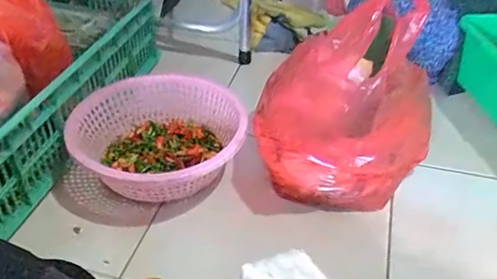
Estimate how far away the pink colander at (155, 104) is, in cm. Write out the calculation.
Edge pixels: (63, 137), (245, 137)
True span: about 26.1 cm
Span in the image = 245 - 63 = 182 px
Focal length: about 480 px
Depth = focal length * true span / span in the image = 480 * 26.1 / 182 = 68.8 cm
